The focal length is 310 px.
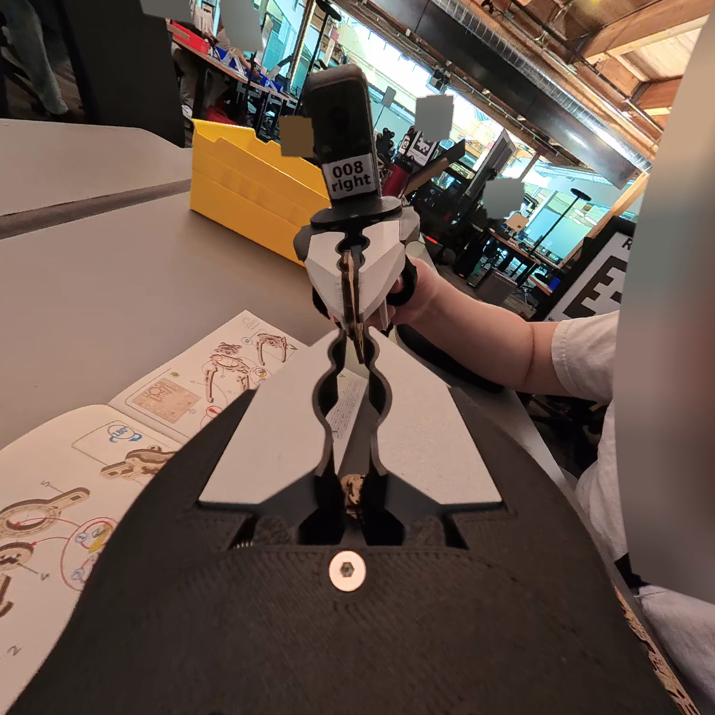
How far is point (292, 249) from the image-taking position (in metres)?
0.438

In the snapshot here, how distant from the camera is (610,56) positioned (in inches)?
153.81

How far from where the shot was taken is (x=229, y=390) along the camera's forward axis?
0.222 m

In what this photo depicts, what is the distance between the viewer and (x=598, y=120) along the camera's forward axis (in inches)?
185.37

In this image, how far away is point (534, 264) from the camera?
4272mm

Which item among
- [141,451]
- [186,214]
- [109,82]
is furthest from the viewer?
[109,82]

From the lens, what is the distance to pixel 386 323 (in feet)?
0.668

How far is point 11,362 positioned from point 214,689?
21.8 cm

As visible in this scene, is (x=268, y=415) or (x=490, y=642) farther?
(x=268, y=415)

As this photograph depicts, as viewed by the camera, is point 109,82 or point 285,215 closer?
point 285,215

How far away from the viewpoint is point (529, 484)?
0.067 meters

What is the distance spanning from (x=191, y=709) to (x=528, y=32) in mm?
6388

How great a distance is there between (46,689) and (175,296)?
0.905 ft

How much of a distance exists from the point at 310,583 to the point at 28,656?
0.403 feet

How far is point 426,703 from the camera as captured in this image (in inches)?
1.50

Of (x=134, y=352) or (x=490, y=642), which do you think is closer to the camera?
(x=490, y=642)

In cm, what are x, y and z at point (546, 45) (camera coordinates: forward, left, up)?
(415.8, -254.8, 421.3)

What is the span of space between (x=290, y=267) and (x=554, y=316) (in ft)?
2.242

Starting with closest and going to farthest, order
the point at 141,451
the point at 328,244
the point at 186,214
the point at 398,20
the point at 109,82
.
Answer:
the point at 141,451 < the point at 328,244 < the point at 186,214 < the point at 109,82 < the point at 398,20

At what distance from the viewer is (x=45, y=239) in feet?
0.816

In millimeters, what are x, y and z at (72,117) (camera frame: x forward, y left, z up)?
(2143, 2006, 1680)

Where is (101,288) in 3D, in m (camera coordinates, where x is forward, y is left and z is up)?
(0.238, 0.200, 0.054)

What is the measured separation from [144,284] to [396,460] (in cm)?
28.6
